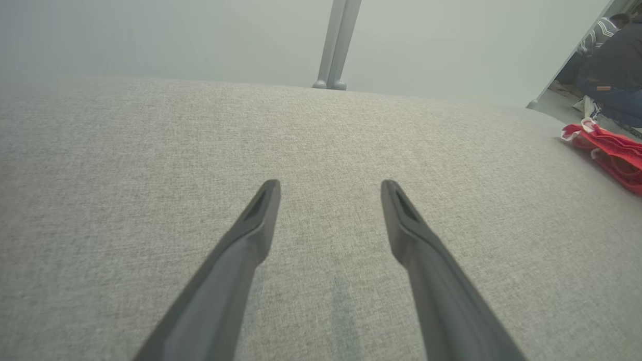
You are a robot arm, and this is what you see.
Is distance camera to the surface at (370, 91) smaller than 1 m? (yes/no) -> yes
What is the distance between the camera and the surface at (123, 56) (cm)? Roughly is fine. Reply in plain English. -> Looking through the camera, the surface at (123, 56) is about 50 cm away.
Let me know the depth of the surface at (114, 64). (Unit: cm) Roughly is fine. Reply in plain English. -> Looking through the camera, the surface at (114, 64) is about 50 cm away.
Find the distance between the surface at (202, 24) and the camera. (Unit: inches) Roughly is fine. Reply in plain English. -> The z-distance from the camera to the surface at (202, 24) is 20 in.
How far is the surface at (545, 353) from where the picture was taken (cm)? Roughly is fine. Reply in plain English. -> Seen from the camera, the surface at (545, 353) lies at a depth of 14 cm.
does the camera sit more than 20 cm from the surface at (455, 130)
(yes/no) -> yes
